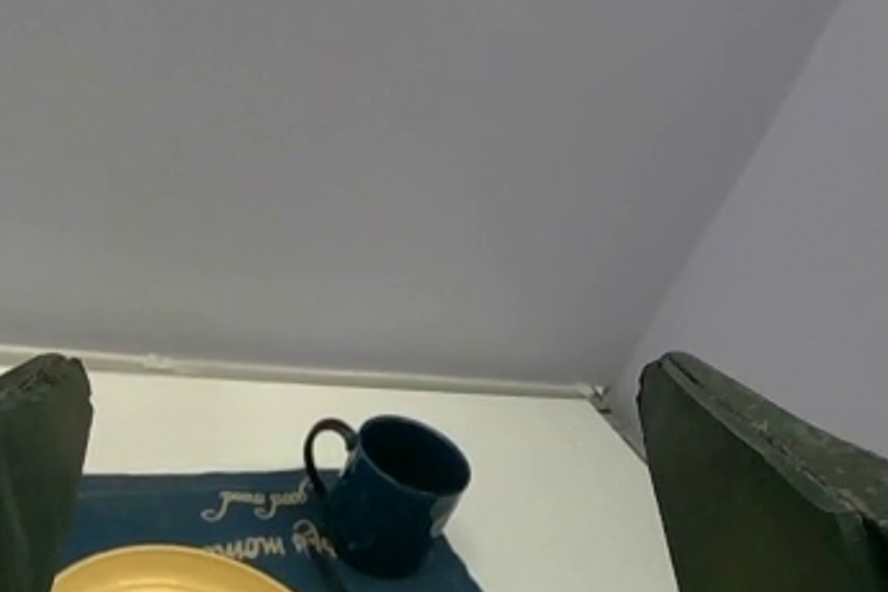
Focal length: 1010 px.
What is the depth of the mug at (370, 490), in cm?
74.6
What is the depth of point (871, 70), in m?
0.948
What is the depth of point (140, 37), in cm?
70.6
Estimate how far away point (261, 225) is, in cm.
84.0
